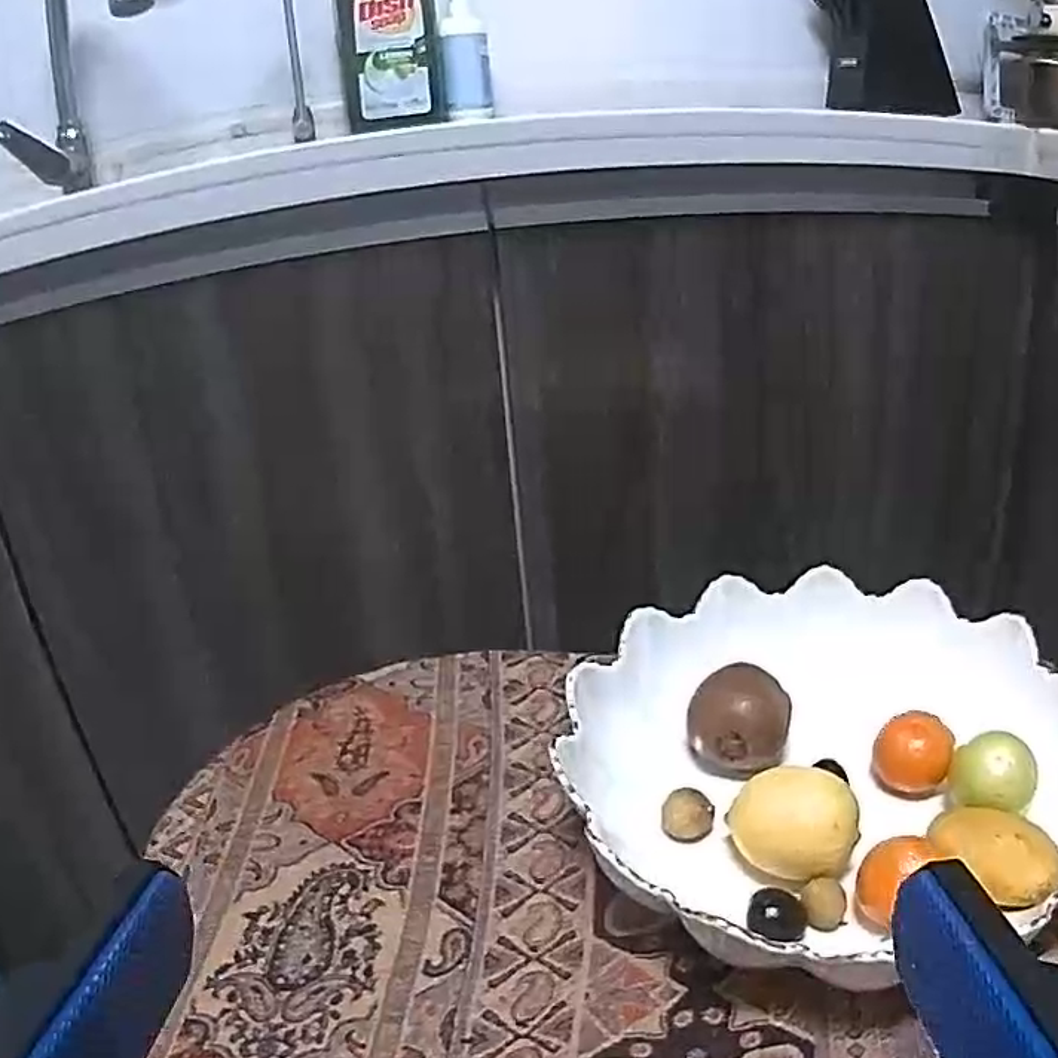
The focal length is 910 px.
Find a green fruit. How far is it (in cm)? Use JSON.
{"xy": [993, 770], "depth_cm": 40.3}
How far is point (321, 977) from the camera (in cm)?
38.9
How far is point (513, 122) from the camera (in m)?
0.521
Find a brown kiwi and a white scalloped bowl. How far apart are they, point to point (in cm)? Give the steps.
Brown kiwi: at (737, 714), depth ≈ 46.1 cm
White scalloped bowl: at (864, 629), depth ≈ 52.2 cm
Offset in the image plane ≈ 10.1 cm
Depth offset = 52.2 - 46.1 = 6.1 cm
Distance = √(offset in the image plane² + depth offset²) = √(10.1² + 6.1²) = 11.8 cm
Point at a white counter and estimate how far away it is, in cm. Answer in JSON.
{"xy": [494, 156], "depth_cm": 53.0}
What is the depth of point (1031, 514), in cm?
71.0
